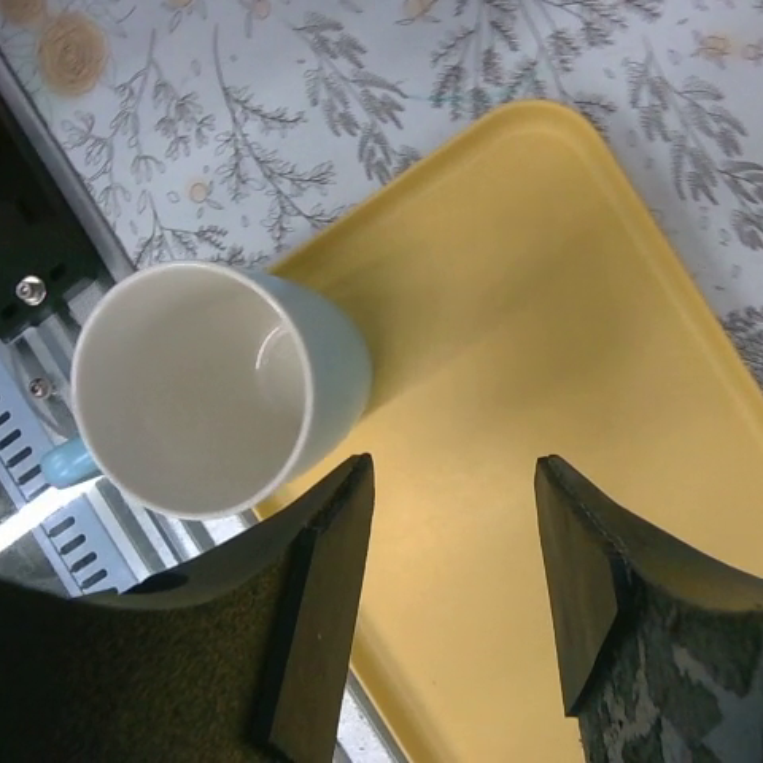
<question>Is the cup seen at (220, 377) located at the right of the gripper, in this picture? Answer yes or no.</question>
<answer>No.</answer>
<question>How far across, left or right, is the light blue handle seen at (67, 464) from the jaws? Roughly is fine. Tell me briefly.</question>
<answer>From here, 5 inches left.</answer>
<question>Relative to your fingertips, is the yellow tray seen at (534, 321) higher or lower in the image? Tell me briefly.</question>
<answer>The yellow tray seen at (534, 321) is higher in the image.</answer>
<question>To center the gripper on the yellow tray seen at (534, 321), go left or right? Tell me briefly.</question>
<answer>Should be right.</answer>
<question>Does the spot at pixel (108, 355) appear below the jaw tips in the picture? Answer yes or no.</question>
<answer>No.</answer>
